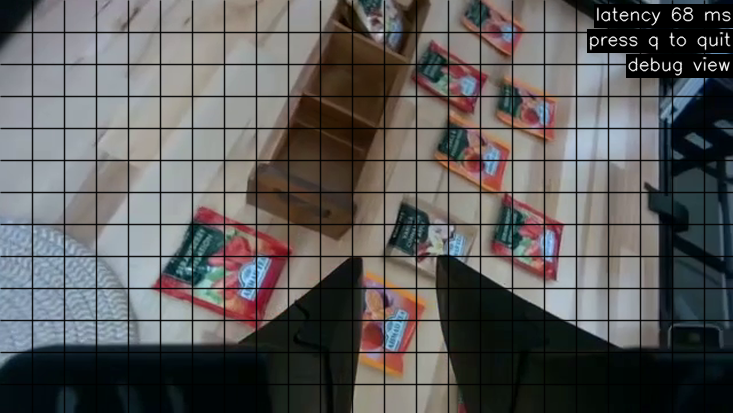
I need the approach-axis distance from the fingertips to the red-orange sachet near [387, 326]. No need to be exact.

Approx. 14 centimeters.

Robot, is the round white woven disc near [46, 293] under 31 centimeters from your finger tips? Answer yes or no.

Yes.

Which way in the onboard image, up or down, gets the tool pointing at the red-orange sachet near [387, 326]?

Down.

